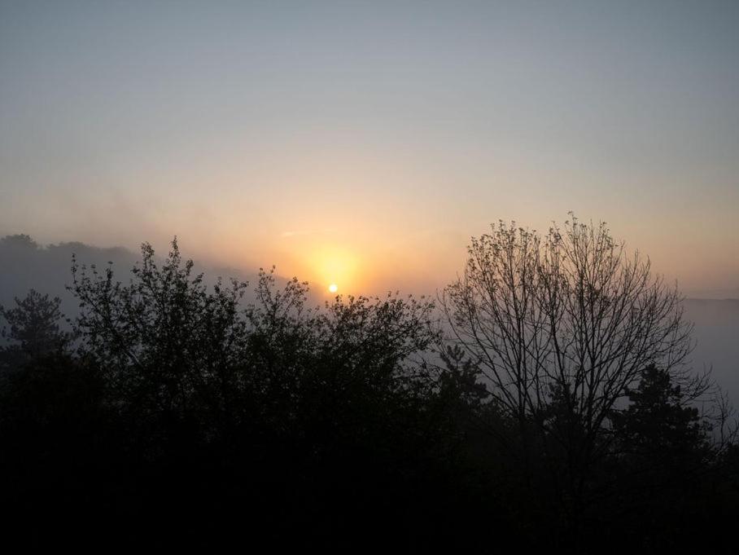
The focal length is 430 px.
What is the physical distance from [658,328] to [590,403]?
10.9 feet

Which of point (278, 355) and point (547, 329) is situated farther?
point (547, 329)

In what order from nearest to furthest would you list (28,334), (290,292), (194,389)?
(194,389) < (290,292) < (28,334)

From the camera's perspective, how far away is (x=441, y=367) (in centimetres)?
1528

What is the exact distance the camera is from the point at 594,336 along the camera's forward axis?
14213mm

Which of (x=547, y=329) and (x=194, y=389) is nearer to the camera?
(x=194, y=389)

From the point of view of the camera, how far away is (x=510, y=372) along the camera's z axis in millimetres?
15972

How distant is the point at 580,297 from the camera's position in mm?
14380

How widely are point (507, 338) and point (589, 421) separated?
3629 mm

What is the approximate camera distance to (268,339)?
1220cm

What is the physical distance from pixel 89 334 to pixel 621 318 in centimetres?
1626

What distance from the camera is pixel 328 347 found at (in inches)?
489

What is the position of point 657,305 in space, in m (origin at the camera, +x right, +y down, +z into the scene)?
(9.37, 0.91, 14.12)

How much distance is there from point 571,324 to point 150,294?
529 inches

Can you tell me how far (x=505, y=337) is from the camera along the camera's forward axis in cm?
1550

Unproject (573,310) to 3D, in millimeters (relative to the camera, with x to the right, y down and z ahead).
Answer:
(6874, 1129, 14581)

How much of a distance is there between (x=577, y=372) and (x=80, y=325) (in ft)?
50.0

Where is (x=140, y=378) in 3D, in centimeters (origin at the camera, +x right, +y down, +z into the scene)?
(-608, 268, 1129)

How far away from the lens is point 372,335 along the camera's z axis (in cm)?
1311

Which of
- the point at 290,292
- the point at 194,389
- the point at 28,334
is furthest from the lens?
the point at 28,334

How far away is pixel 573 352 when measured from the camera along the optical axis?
1494cm

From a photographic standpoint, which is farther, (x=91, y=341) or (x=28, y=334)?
(x=28, y=334)

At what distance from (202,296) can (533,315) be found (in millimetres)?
10912
